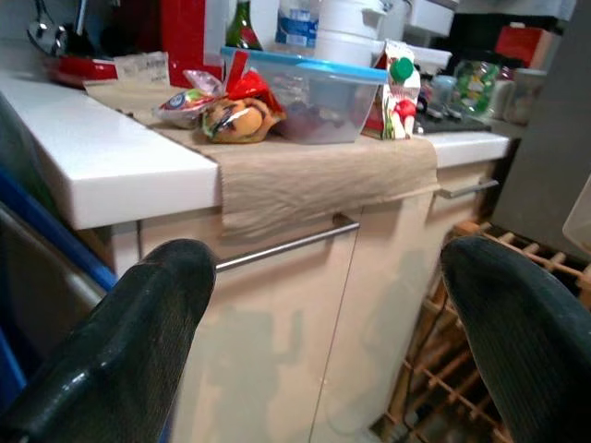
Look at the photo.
farther target (the surface at (352, 177), the surface at (211, 231))	the surface at (352, 177)
farther target (the surface at (150, 362), the surface at (197, 215))	the surface at (197, 215)
farther target (the surface at (544, 377), the surface at (203, 197))	the surface at (203, 197)
distance from camera to the surface at (285, 221)	36.4 centimetres
range the surface at (352, 177) to the surface at (150, 362)	36.4 centimetres
